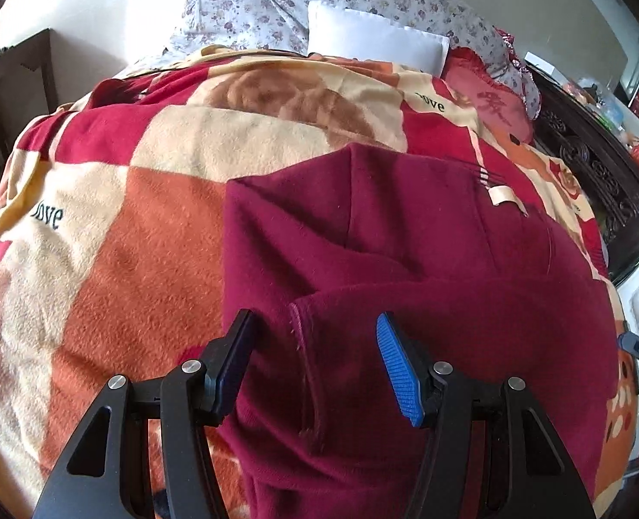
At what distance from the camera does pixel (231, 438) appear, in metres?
Maybe 0.093 metres.
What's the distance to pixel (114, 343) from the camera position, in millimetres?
About 109 millimetres.
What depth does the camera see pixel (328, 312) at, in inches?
It's roughly 4.5 inches from the lens.
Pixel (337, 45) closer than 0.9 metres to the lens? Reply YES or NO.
YES.
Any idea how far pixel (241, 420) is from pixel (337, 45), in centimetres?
That's roughly 70.6 centimetres.
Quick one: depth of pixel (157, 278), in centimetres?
I'd say 13.5 centimetres.
